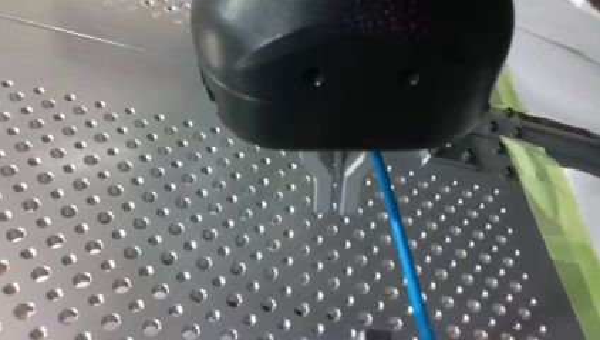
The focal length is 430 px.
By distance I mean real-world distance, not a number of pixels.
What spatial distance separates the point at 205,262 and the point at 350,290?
3.57 inches

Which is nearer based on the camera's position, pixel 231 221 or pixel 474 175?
pixel 231 221

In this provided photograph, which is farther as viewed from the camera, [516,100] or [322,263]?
[516,100]

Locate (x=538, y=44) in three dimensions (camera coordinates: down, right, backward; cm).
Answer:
(-17.1, 32.6, -59.5)

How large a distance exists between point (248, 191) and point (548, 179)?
278 mm

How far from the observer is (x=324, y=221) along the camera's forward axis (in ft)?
0.973

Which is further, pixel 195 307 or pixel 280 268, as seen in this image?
pixel 280 268

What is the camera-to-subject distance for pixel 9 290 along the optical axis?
0.703 ft

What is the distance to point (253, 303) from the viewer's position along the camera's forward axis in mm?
245

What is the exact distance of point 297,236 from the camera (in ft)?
0.927

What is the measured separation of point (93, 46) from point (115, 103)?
0.065m

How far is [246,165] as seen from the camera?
0.310m

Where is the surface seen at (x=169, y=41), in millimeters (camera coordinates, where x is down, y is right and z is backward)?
(-108, -110, -372)

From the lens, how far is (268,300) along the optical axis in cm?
24.8

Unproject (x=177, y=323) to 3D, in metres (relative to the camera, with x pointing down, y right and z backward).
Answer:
(0.081, -0.065, -0.227)

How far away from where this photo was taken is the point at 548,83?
1.732ft

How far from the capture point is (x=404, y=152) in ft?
1.205

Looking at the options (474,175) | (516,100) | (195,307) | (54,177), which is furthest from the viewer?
(516,100)

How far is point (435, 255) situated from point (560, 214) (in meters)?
0.147

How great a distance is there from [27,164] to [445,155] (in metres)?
0.310

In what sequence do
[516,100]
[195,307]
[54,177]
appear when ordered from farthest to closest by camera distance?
[516,100]
[54,177]
[195,307]

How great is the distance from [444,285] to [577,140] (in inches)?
11.45

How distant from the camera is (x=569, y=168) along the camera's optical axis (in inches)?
16.83
